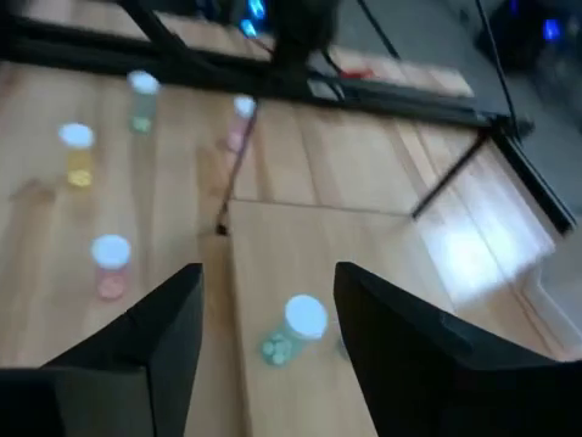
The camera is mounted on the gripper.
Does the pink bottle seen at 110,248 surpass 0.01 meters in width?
yes
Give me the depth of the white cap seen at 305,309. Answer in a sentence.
Seen from the camera, the white cap seen at 305,309 lies at a depth of 0.235 meters.
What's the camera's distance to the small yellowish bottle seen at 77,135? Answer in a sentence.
The range from the camera to the small yellowish bottle seen at 77,135 is 0.345 meters.
